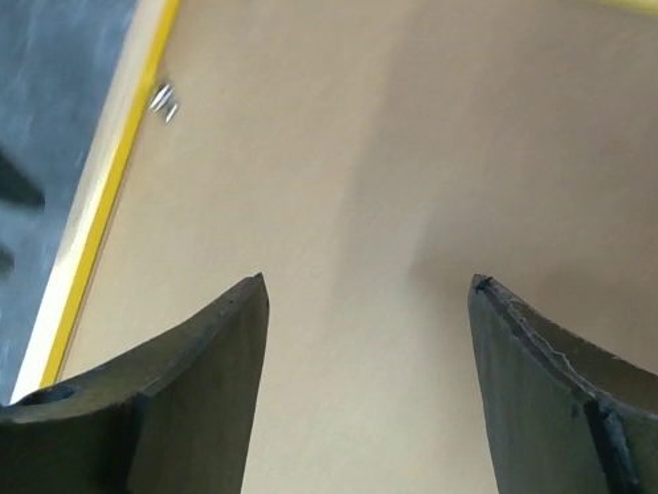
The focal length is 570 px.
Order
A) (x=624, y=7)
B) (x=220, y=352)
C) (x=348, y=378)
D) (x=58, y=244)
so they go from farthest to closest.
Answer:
(x=58, y=244)
(x=348, y=378)
(x=624, y=7)
(x=220, y=352)

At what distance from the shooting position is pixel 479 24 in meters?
0.186

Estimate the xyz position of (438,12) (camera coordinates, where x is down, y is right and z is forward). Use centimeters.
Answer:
(-8.1, 3.8, 19.1)

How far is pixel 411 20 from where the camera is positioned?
0.642 feet

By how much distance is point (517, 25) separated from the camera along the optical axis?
0.181 meters

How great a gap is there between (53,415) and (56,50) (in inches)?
11.16

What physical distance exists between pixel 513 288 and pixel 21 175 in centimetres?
21.4

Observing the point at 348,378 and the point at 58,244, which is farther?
the point at 58,244

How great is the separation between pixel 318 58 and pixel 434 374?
12.3 cm

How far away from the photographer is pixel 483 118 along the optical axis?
19.0 centimetres

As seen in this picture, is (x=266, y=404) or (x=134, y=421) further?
(x=266, y=404)

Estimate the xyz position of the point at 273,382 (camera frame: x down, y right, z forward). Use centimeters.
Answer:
(5.4, -2.2, 23.6)

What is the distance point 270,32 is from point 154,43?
0.054m

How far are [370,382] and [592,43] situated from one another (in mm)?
140

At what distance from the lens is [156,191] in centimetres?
25.2

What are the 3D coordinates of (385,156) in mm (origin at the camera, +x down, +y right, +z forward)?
(-33, 21, 206)

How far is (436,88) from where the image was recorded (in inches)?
7.67

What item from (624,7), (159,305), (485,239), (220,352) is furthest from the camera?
(159,305)

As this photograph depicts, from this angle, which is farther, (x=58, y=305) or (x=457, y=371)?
(x=58, y=305)

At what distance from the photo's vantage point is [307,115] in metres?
0.217

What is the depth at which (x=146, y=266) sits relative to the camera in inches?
10.15

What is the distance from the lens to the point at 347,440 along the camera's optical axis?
0.220m

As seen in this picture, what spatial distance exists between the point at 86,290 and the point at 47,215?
57mm
